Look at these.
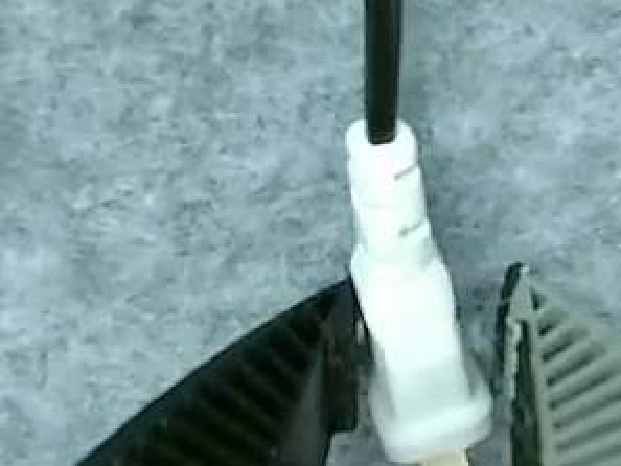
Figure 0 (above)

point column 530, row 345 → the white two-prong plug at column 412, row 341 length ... 0.6 inches
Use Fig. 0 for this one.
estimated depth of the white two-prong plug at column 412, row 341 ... 4.6 inches
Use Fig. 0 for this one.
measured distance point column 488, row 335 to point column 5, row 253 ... 2.5 inches
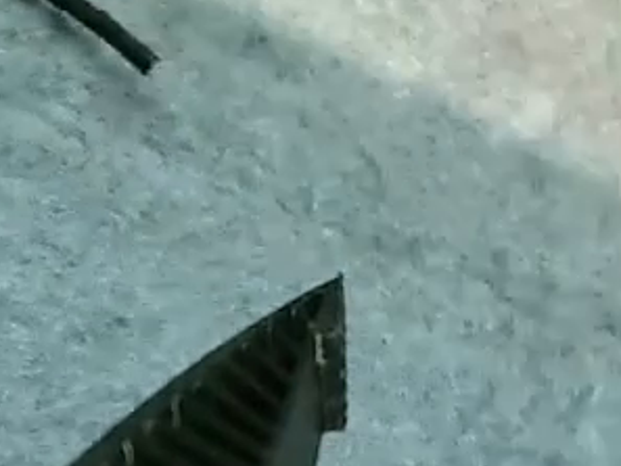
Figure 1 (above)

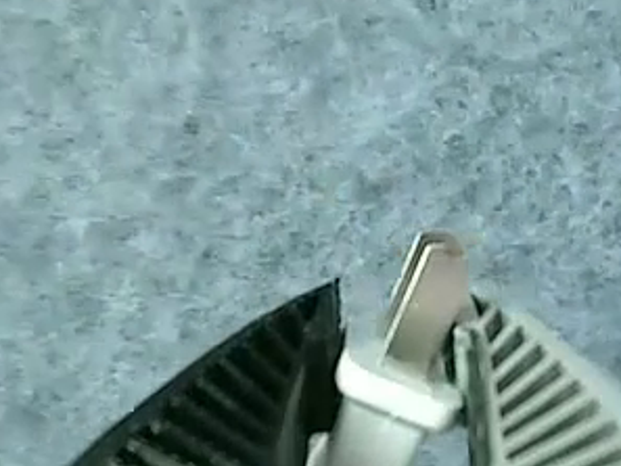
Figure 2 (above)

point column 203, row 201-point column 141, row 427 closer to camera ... point column 141, row 427
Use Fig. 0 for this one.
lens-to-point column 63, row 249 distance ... 4.9 inches
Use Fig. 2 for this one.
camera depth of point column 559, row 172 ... 6.0 inches
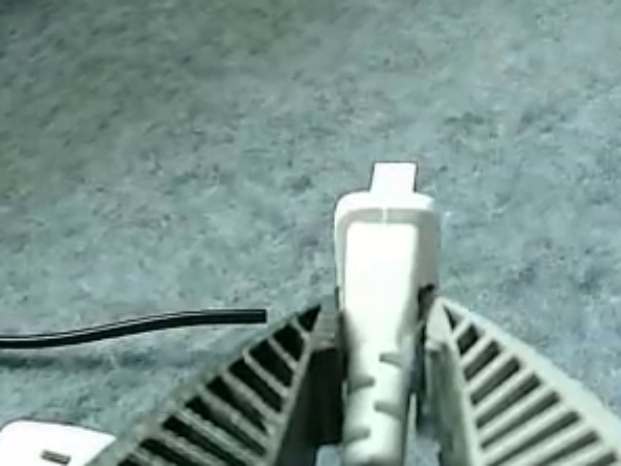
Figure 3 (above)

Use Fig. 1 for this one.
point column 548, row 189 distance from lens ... 9.3 inches
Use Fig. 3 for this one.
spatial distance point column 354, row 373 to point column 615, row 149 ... 8.0 inches
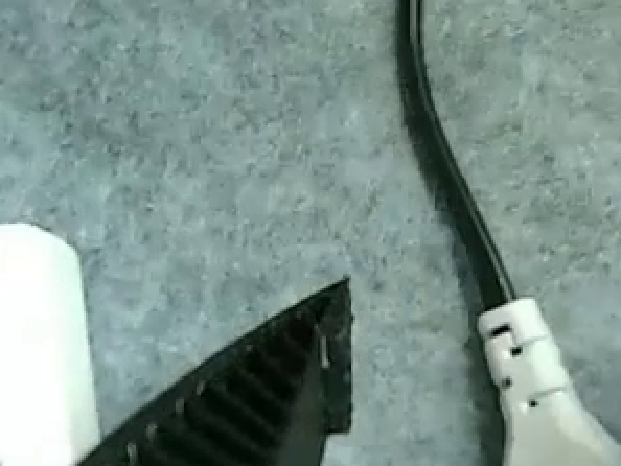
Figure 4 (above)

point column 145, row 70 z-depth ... 6.0 inches
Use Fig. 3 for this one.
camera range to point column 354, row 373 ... 4.9 inches
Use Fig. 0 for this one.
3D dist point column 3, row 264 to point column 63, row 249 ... 0.3 inches
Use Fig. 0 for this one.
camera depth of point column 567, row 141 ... 4.4 inches
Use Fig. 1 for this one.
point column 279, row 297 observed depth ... 9.3 inches
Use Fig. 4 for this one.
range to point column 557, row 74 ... 5.9 inches
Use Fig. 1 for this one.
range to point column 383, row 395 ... 9.5 inches
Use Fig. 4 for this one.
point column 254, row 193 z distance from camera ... 5.7 inches
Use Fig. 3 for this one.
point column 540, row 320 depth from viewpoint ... 10.0 inches
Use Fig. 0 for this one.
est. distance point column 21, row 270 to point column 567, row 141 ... 2.8 inches
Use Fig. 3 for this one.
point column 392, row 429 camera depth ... 4.7 inches
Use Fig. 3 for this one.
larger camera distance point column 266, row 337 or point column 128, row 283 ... point column 128, row 283
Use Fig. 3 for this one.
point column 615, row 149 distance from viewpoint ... 11.8 inches
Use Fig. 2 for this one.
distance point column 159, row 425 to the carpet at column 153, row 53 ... 3.2 inches
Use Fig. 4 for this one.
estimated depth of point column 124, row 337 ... 5.4 inches
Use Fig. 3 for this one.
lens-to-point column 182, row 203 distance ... 11.6 inches
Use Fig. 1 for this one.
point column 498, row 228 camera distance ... 9.3 inches
